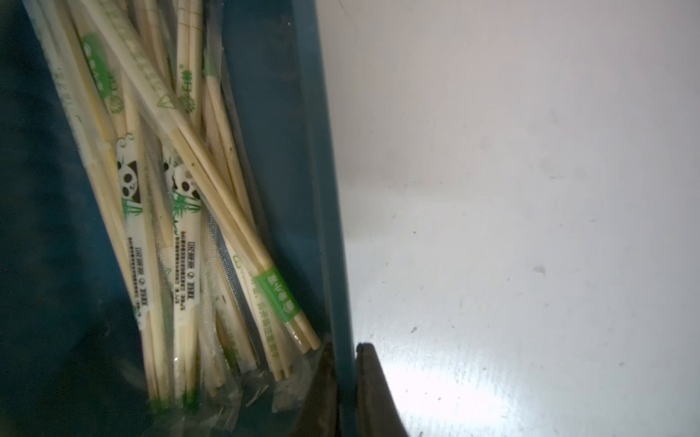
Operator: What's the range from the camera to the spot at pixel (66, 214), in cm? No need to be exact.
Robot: ~14 cm
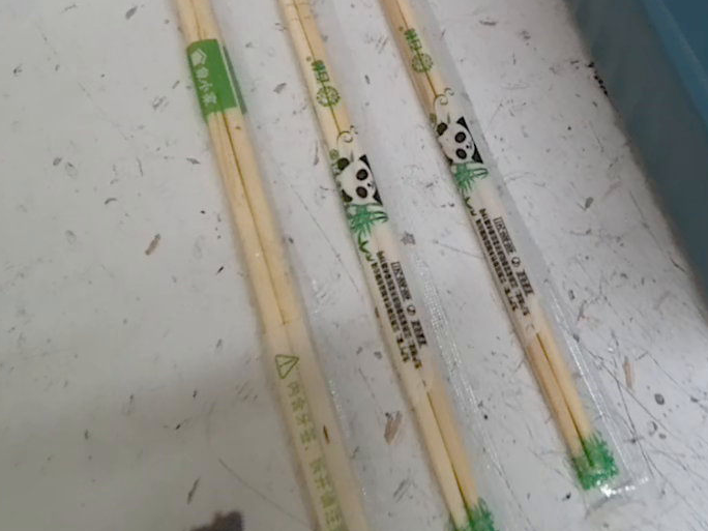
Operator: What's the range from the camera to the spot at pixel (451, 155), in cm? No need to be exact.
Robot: ~24 cm
